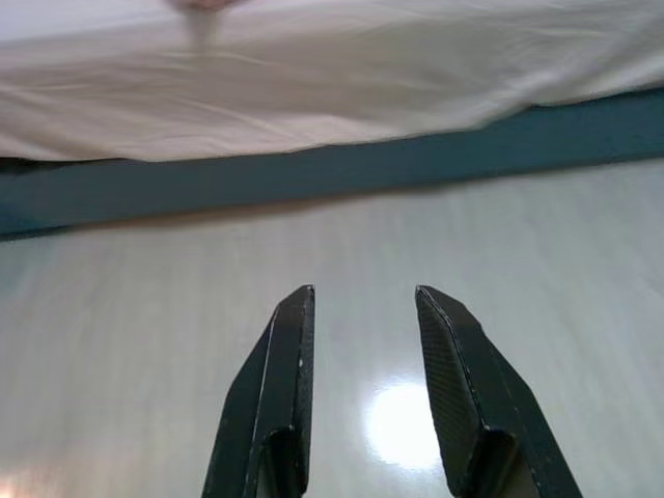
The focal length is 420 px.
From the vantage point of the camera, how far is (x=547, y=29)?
584mm

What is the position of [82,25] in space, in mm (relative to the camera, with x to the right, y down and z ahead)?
(-335, -294, 562)

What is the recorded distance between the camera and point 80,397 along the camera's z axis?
2.528 feet

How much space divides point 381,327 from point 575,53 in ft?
1.738

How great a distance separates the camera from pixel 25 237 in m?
0.933

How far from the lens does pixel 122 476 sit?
68.2 cm

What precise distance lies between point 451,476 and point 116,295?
89.5 cm

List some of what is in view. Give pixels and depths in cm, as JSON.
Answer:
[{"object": "beige sheet", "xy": [332, 84], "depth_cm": 62.7}]

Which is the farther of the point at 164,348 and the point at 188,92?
the point at 164,348

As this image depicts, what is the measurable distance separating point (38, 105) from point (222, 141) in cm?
26.0

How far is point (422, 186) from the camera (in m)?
0.921

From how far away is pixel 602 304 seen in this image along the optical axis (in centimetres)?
78.3

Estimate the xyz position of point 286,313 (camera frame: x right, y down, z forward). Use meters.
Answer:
(-0.010, 0.015, 0.093)

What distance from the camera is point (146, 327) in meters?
0.811

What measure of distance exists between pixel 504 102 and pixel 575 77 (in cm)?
10.6

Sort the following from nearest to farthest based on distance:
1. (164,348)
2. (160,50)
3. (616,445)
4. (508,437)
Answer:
(508,437) < (160,50) < (616,445) < (164,348)

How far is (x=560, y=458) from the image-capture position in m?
0.062

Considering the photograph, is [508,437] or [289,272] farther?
[289,272]
